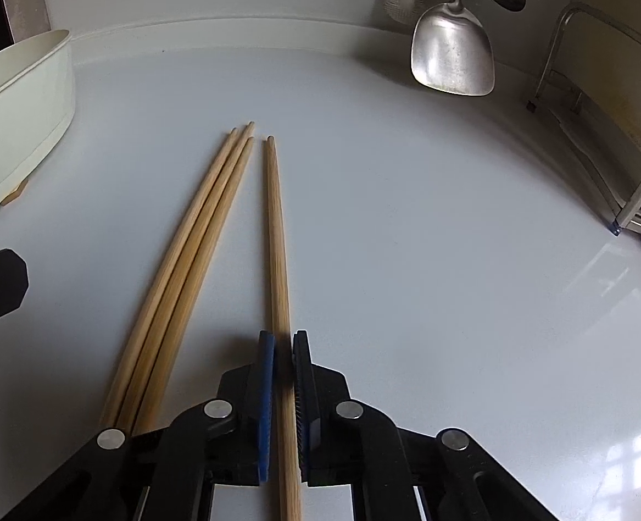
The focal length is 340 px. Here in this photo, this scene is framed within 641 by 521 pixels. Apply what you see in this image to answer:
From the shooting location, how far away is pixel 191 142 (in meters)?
0.207

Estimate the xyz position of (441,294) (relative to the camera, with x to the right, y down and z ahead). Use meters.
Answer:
(0.058, 0.016, 0.154)

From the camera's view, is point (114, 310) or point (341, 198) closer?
point (114, 310)

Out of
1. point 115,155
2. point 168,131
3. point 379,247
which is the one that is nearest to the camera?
point 379,247

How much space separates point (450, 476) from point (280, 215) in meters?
0.140

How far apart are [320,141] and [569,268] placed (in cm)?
19.0

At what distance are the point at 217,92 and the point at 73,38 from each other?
1.009 feet

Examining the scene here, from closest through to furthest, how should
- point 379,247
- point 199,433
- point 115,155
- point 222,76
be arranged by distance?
point 199,433
point 379,247
point 115,155
point 222,76

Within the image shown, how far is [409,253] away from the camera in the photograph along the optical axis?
0.549ft

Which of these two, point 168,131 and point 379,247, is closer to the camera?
point 379,247

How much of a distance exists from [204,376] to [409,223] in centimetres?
12.9

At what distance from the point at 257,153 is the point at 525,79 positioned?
0.373 metres

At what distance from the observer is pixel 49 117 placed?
0.538 feet

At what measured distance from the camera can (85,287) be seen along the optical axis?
132 mm

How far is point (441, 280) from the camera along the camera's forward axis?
16.0cm

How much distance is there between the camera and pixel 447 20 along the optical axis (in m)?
0.248

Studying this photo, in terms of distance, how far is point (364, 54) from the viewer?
0.345 metres

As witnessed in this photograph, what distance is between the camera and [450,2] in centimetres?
24.6

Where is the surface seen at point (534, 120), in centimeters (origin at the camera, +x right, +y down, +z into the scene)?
(26.2, -16.7, 32.3)

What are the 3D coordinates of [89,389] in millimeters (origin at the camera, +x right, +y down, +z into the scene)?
(-90, 52, 104)

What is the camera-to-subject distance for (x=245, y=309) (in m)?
0.137

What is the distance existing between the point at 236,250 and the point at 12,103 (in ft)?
0.564
